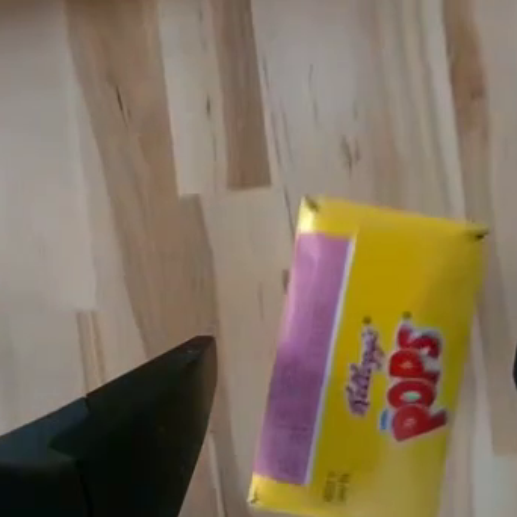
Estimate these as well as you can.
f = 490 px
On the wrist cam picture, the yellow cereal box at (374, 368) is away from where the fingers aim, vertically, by 7 millimetres down.
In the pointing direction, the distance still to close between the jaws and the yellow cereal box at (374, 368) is 9 millimetres.
